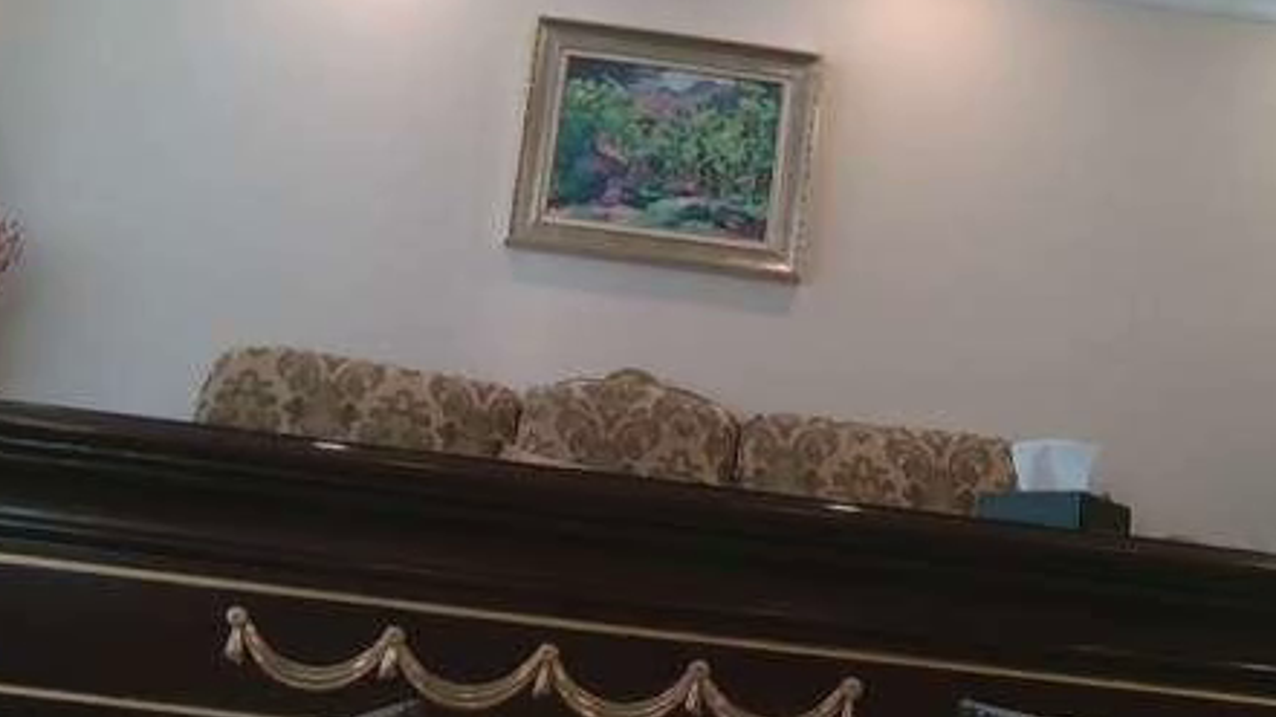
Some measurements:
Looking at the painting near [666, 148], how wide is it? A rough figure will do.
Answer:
78 centimeters.
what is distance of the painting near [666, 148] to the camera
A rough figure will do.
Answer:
310 centimeters.
